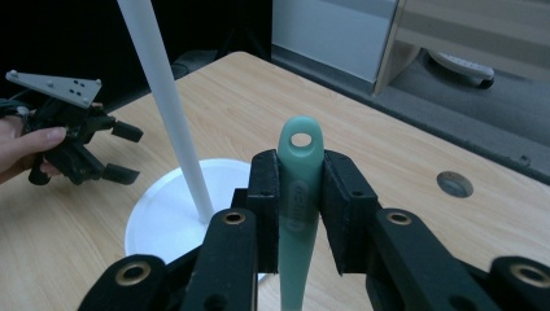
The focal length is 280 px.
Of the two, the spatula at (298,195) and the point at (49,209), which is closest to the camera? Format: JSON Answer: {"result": "spatula at (298,195)"}
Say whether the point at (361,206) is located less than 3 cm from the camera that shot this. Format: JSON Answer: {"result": false}
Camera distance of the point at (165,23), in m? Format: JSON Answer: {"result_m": 1.501}
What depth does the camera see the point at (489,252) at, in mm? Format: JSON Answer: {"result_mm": 341}
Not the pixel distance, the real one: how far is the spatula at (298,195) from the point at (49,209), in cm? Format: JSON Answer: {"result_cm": 42.6}
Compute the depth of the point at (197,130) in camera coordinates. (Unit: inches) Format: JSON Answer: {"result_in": 19.7}
